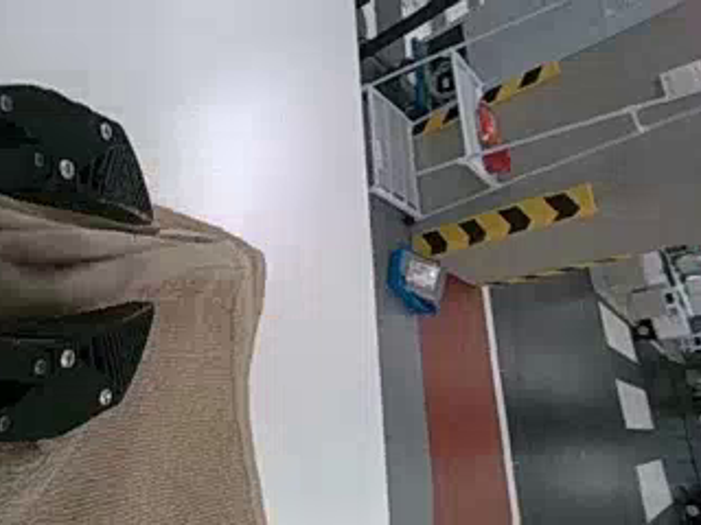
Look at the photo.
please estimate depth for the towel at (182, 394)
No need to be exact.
10 in
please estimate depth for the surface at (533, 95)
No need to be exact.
84 in
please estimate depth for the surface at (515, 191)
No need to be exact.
81 in
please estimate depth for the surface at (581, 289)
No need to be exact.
206 in
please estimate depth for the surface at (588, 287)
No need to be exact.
218 in
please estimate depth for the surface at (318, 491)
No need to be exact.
13 in
